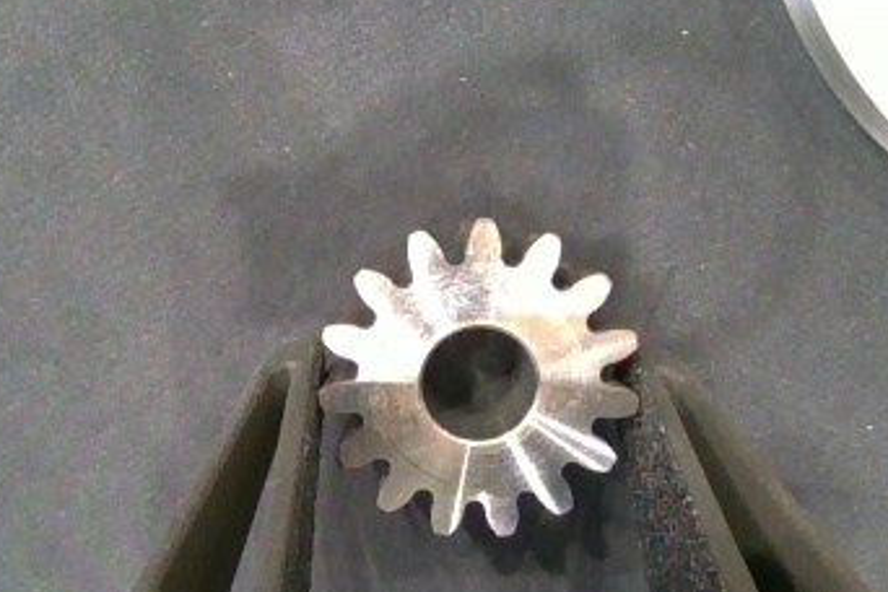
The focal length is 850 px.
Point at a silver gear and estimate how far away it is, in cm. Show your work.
Position in the image: (476, 299)
Edges: (474, 498), (486, 218)
Size in the image = sqrt((486 - 474)^2 + (498 - 218)^2) = 280 px
Real size ≈ 3.7 cm
Depth = focal length * real size / size in the image = 850 * 3.7 / 280 = 11.2 cm
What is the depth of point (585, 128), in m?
0.13
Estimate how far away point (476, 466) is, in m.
0.11
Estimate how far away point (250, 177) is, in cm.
12.8
